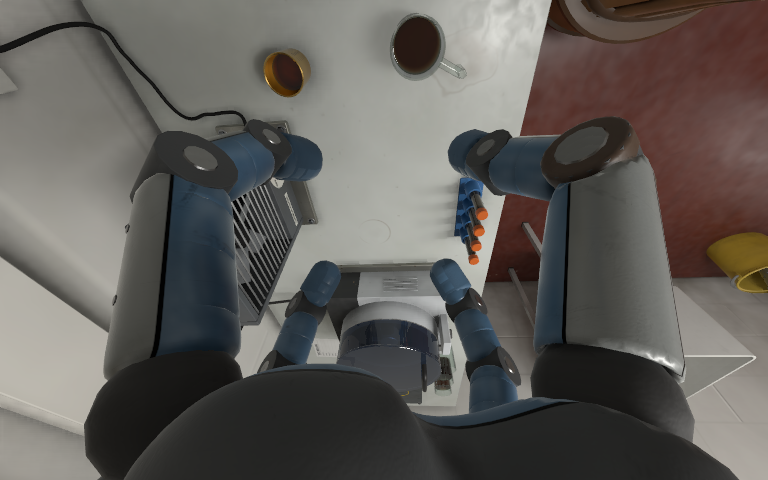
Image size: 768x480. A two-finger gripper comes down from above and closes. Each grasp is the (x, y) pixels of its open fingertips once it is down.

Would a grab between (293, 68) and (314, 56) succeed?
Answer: Yes

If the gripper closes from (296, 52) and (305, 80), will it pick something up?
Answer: No

